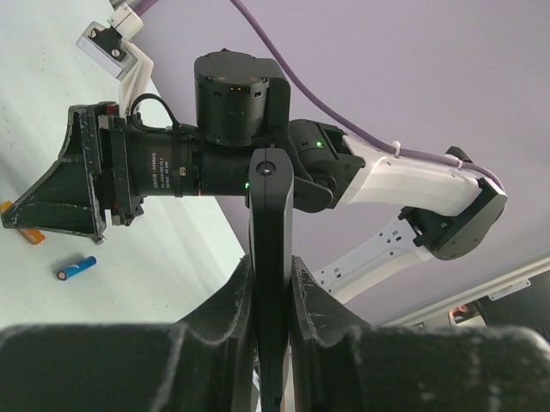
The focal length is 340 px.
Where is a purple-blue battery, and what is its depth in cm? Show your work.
Position in the image: (67, 272)
Opposite edges: (57, 277), (94, 258)
Apparent size = sqrt((94 - 57)^2 + (277 - 258)^2) = 42 px
Actual size: about 4.0 cm
Distance = focal length * actual size / apparent size = 340 * 4.0 / 42 = 32.4 cm
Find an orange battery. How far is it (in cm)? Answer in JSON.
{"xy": [33, 235], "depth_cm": 29.4}
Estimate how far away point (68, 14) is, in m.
0.544
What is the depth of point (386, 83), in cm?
76.4
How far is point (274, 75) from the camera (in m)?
0.242
